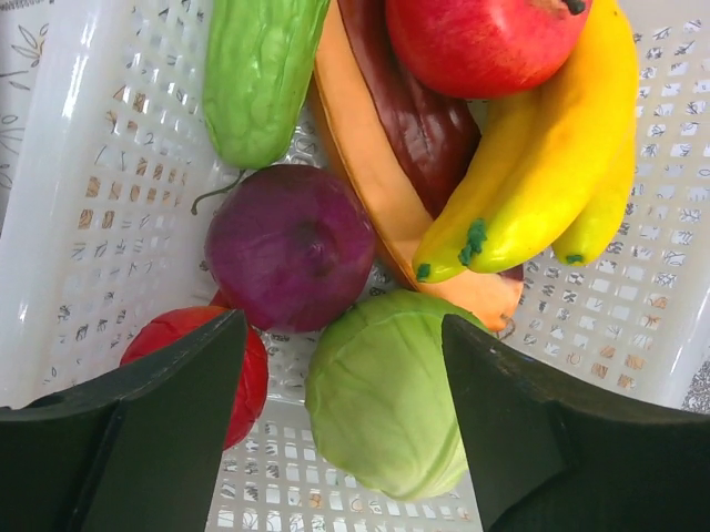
Sliding the green cucumber toward the pale green cabbage? Push it left or right, as the camera sees it?
(A) right
(B) left
(A) right
From the camera's view, which of right or left makes the statement 'the small red tomato near x=171, y=326 lies to the ___ of the pale green cabbage' untrue?
(A) right
(B) left
(A) right
If I exchange the positions of the red apple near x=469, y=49 and the green cucumber, which way does the red apple travel in this photo, left or right?
(A) right
(B) left
(B) left
In the picture, is moving to the red apple from the centre a move away from or towards the left edge?
(A) towards
(B) away from
(B) away from
